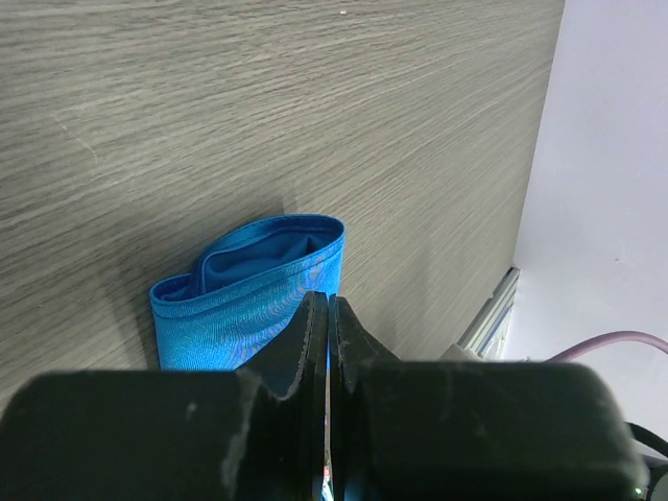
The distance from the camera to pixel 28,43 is 0.10 m.
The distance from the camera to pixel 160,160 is 0.13 m.
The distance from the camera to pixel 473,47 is 0.30 m.
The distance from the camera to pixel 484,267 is 0.52 m.
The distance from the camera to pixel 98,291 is 0.13 m.
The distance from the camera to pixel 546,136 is 0.56 m.
